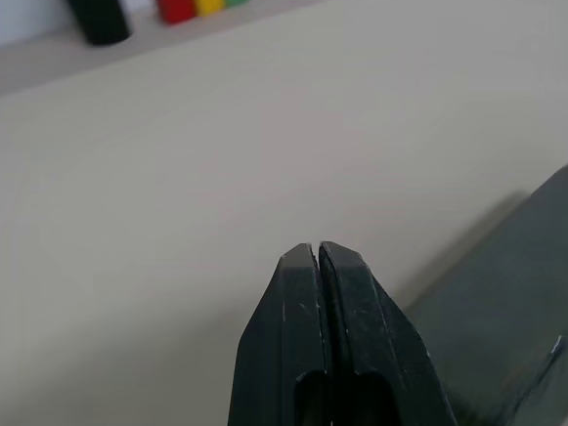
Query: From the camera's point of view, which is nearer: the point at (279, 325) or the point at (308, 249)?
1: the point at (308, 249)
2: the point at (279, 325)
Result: 2: the point at (279, 325)
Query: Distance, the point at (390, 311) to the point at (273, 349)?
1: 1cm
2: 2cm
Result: 2: 2cm
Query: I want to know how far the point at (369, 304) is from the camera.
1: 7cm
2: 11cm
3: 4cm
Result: 1: 7cm
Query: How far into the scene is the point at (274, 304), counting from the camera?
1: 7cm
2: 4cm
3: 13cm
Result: 1: 7cm
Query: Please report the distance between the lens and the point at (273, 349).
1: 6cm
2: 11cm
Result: 1: 6cm
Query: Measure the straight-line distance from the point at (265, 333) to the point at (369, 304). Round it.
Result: 2cm
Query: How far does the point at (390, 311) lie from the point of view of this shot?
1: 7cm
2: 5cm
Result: 1: 7cm
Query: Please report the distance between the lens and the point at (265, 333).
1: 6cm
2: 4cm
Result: 1: 6cm
